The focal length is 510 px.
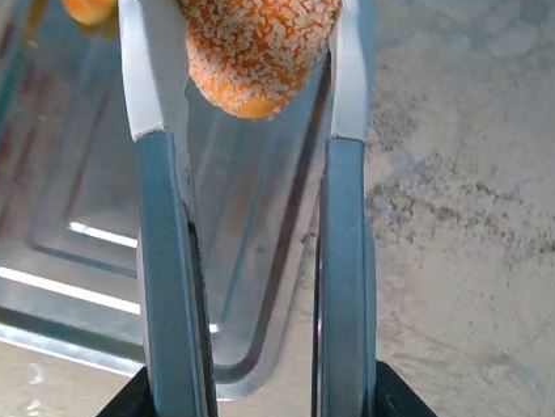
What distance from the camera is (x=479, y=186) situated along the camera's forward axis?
391 mm

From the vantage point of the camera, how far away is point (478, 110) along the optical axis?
0.402 meters

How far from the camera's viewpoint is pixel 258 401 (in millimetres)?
356

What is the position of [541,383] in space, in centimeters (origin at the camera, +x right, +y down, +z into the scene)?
(18.8, 12.5, 37.0)

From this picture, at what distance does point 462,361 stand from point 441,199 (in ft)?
0.385

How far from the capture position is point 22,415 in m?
0.344

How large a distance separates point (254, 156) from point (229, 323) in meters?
0.123

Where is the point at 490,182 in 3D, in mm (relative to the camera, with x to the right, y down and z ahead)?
(160, -19, 392)

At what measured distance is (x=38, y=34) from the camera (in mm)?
389

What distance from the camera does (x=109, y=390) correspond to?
351 mm

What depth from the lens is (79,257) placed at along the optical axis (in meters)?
0.364

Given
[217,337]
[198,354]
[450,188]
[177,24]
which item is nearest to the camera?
[198,354]

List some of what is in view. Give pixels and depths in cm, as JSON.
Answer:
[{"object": "speckled orange roll", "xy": [255, 7], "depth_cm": 11.9}]

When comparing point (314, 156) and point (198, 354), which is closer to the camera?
point (198, 354)

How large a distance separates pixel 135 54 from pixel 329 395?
2.72 inches

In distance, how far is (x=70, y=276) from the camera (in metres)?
0.361

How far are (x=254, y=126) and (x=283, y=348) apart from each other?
164 mm

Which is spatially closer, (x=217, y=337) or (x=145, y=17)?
(x=145, y=17)
